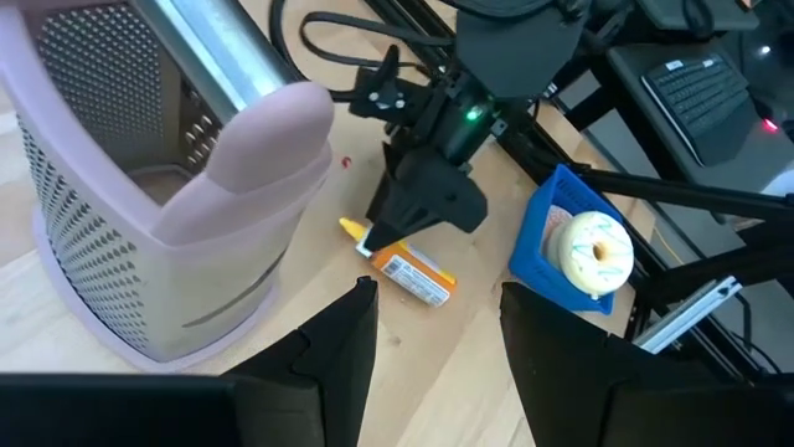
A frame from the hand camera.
- tool tip to the bottle: 25 cm
